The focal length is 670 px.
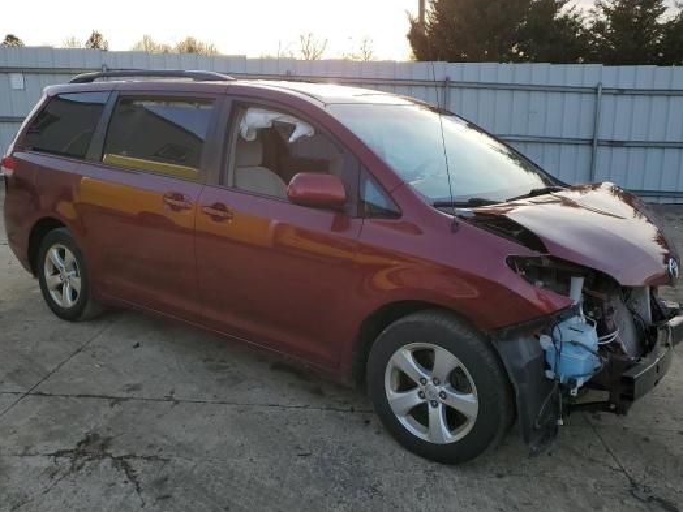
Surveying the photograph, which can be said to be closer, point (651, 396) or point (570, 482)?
point (570, 482)

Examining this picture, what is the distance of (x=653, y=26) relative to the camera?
70.9 ft

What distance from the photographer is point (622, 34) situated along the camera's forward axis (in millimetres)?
21636

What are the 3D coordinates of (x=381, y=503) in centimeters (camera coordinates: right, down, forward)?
(17, 109, 292)

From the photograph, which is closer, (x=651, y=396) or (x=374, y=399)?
(x=374, y=399)

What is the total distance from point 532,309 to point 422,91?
929cm

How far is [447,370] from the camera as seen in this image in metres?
3.07

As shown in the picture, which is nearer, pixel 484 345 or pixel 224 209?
pixel 484 345

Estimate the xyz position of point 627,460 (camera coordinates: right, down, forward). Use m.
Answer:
(1.42, 1.01, 3.32)

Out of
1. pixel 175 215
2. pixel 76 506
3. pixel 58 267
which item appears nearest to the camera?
pixel 76 506

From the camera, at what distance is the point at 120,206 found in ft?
14.0

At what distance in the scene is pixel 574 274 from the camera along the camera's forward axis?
2972 mm

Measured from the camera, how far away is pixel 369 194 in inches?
129

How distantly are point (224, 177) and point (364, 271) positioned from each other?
3.56 feet

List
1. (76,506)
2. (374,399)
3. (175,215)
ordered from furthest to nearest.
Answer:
(175,215) > (374,399) > (76,506)

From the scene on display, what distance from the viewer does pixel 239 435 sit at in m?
3.45

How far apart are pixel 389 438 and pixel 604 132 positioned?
9.37 meters

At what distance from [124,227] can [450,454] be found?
248cm

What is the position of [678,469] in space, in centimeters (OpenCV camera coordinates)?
(163, 104, 325)

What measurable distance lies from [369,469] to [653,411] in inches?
70.9

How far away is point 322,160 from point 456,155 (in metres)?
0.88

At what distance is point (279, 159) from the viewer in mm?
3684

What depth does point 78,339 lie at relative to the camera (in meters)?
4.70
